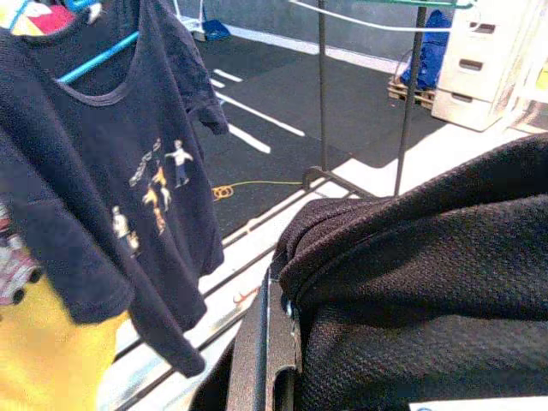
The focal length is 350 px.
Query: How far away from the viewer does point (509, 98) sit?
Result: Estimated at 143.7 centimeters.
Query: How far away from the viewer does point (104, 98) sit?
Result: Estimated at 37.4 centimeters.
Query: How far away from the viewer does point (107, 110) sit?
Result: Estimated at 37.6 centimeters.
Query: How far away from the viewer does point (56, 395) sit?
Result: Estimated at 45.8 centimeters.
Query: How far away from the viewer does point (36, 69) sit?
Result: Estimated at 28.8 centimeters.
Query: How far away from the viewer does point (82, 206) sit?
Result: Estimated at 32.9 centimeters.
